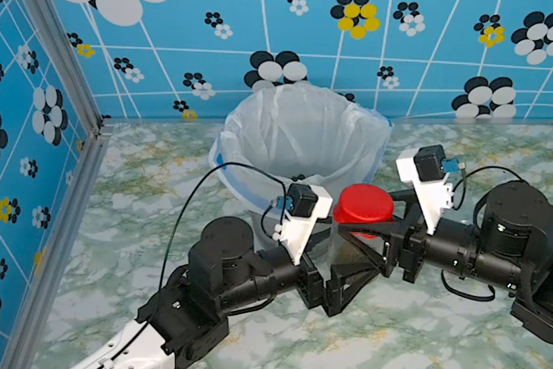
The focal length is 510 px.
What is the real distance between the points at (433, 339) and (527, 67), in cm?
64.4
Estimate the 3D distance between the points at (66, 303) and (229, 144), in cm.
44.3
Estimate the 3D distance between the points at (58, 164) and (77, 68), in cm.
22.3
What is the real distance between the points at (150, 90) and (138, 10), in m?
0.215
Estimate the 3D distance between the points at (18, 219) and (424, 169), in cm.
80.1
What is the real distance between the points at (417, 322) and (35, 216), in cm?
78.0
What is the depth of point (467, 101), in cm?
123.0
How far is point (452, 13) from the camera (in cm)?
105.2
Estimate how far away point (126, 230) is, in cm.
103.8
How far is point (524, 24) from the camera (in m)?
1.068
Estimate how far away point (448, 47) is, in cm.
110.8
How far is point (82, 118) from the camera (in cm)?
122.7
